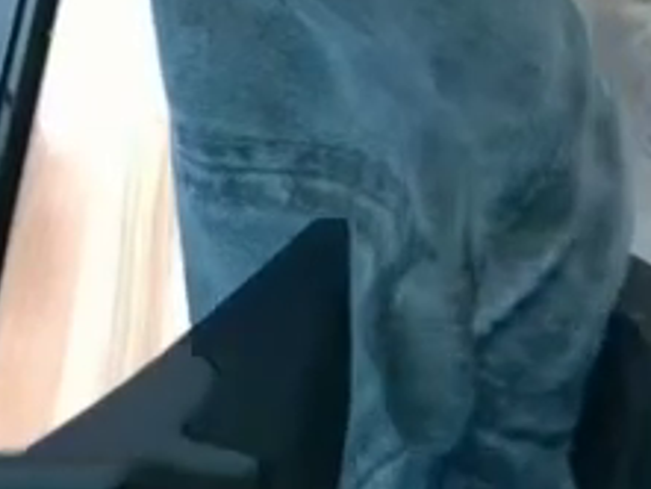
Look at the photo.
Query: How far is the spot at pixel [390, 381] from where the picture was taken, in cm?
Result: 9.7 centimetres
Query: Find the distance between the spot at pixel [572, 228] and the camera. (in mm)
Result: 92 millimetres
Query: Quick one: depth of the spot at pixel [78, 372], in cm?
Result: 39.9 centimetres
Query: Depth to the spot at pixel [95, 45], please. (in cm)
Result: 44.9 centimetres
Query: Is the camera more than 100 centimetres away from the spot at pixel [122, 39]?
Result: no
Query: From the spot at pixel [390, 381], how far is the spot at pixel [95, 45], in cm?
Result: 38.6 centimetres
